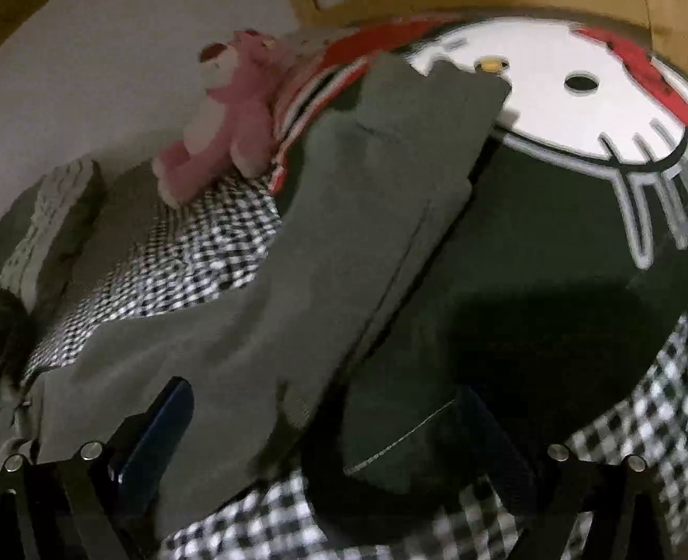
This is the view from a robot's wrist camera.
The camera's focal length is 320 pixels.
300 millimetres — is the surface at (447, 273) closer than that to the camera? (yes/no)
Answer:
Yes.
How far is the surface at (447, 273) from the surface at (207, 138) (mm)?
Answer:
468 millimetres.
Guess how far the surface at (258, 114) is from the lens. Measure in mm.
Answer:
426 millimetres.
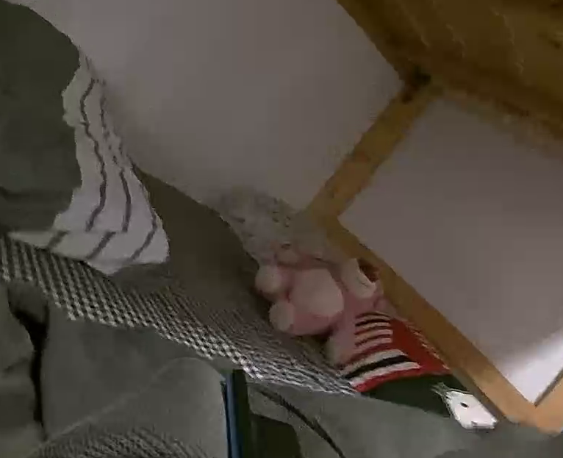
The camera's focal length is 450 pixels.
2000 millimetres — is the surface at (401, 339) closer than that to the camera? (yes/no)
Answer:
Yes.
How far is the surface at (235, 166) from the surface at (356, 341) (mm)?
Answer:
737 millimetres.
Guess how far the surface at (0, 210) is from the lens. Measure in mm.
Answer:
437 millimetres.
